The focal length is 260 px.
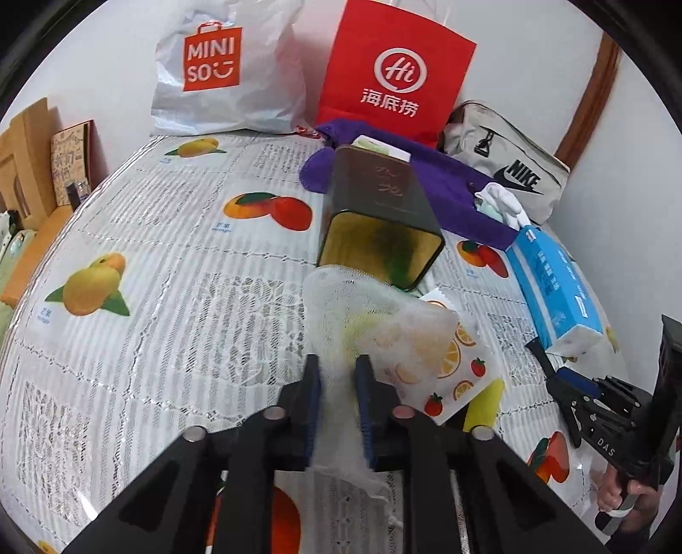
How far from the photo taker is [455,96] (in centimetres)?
32.3

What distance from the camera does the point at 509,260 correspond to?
29.7cm

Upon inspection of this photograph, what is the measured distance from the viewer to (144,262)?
160 millimetres

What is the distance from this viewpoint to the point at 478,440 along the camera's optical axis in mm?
62

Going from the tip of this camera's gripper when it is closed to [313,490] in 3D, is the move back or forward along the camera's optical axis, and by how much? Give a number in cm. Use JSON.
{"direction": "back", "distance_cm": 2.5}

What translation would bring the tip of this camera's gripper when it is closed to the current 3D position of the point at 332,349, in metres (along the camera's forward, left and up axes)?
(0.001, 0.002, 0.008)

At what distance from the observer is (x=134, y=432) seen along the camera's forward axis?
94 mm

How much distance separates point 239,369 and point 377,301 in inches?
3.38

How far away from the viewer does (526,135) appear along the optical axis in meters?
0.366

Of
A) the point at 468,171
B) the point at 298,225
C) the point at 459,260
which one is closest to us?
the point at 298,225

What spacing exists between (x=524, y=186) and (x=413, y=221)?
0.467m

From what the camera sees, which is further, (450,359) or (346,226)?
(346,226)

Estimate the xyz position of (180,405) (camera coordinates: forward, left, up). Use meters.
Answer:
(0.113, 0.084, -0.059)

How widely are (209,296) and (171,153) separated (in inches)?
10.17

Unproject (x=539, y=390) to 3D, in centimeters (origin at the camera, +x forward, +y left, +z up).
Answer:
(17.8, -18.8, -8.7)

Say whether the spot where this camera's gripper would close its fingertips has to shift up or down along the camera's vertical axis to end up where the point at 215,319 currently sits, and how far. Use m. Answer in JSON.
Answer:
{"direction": "up", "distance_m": 0.020}

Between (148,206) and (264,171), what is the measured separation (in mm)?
137

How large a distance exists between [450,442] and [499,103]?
72.2cm

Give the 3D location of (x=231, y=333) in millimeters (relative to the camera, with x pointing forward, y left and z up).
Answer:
(149, 64, -23)

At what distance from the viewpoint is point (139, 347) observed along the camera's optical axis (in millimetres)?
123

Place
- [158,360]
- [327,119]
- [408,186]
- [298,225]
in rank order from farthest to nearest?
1. [327,119]
2. [298,225]
3. [408,186]
4. [158,360]

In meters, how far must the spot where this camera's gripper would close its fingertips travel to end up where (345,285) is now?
0.044

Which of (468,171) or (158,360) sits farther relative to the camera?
(468,171)

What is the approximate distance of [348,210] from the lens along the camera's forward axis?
150 mm

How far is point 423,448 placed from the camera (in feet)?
0.202

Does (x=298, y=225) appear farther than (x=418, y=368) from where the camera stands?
Yes

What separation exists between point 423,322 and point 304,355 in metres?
0.071
